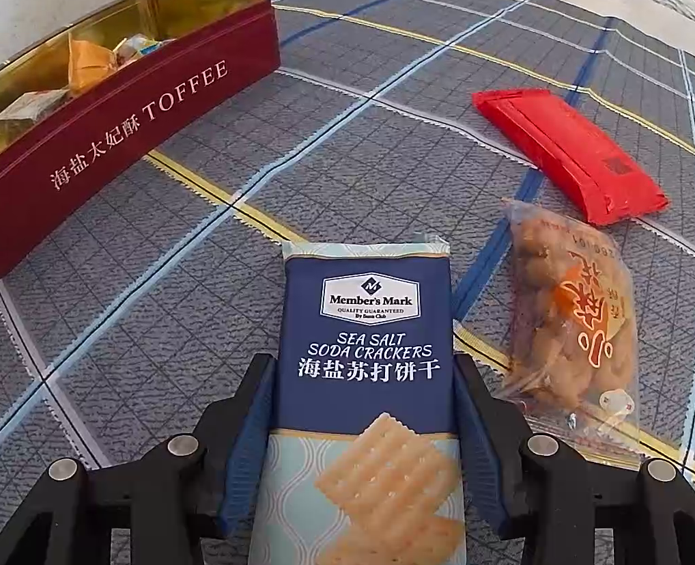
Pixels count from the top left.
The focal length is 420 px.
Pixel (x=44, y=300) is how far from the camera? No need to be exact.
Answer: 15 centimetres
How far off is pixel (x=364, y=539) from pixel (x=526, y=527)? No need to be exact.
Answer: 4 centimetres
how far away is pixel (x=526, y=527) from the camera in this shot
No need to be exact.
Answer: 6 centimetres
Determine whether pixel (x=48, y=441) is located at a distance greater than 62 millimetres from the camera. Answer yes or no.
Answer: yes
